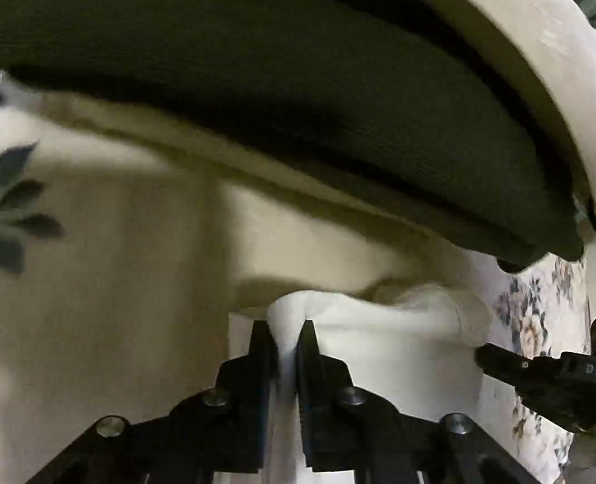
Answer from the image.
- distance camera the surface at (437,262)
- 23.7 cm
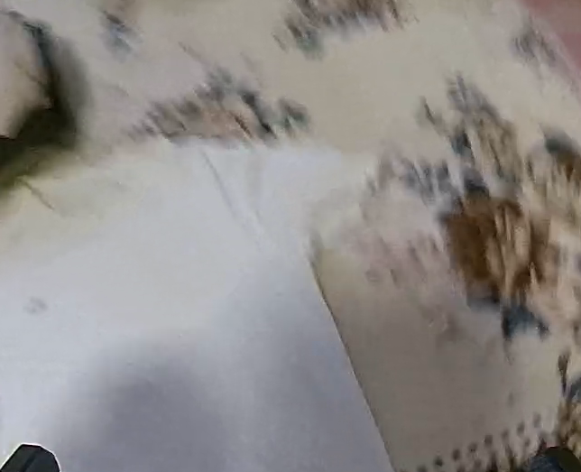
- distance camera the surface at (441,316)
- 58.4 cm
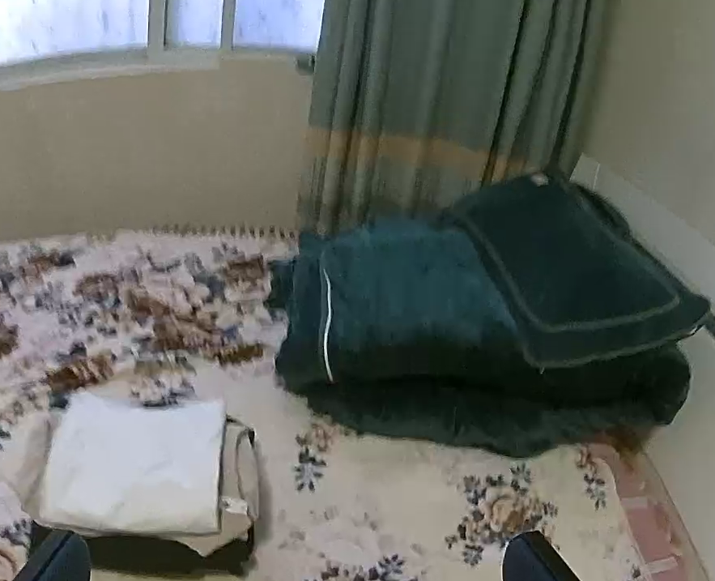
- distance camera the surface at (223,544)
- 50.3 cm
